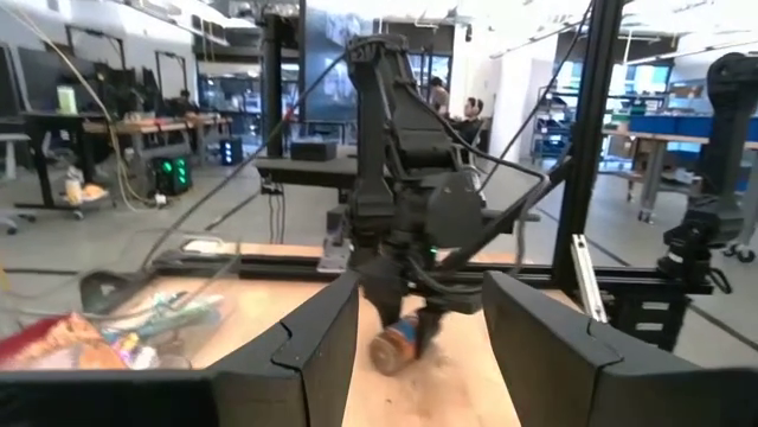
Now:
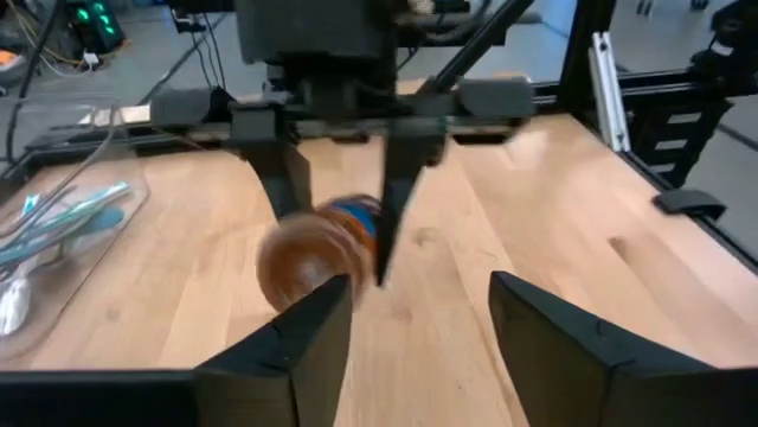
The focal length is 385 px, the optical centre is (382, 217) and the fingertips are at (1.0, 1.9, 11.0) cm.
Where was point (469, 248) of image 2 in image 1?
[477, 374]
